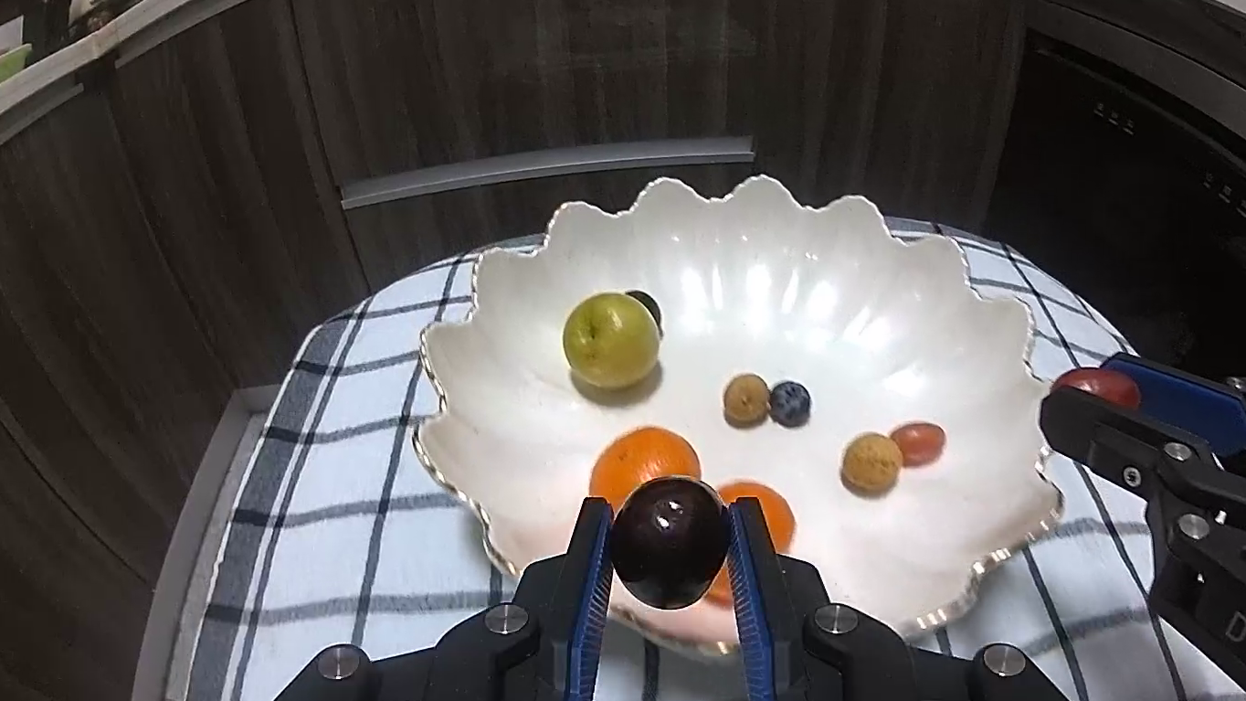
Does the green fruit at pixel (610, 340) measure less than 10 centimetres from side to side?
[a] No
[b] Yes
b
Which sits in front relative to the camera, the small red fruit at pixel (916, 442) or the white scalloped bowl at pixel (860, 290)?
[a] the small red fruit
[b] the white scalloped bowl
a
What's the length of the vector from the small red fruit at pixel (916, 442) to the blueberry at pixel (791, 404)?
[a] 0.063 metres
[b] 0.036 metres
a
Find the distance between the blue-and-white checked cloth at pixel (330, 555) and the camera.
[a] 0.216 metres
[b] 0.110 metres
a
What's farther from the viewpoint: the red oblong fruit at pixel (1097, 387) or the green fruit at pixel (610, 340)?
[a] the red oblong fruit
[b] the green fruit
b
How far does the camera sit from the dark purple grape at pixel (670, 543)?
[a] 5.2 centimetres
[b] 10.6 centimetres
b
